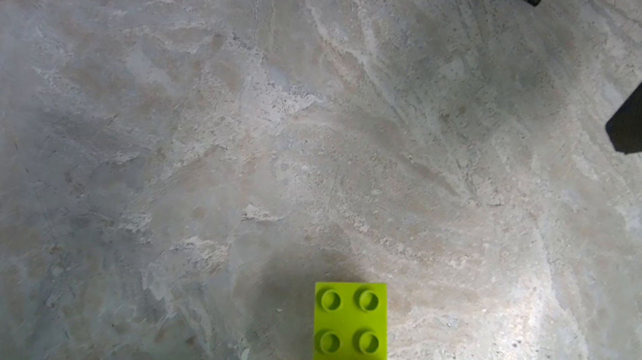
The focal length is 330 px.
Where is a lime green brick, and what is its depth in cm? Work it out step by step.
Location: (348, 305)
Opposite edges: (314, 323), (386, 324)
Apparent span = √((386 − 314)² + (324 − 323)²) = 72 px
Actual span ≈ 3.5 cm
Depth = focal length × actual span ÷ apparent span = 330 × 3.5 ÷ 72 = 16.0 cm
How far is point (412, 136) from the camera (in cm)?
21.6
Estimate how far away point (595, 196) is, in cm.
21.6
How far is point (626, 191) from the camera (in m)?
0.218
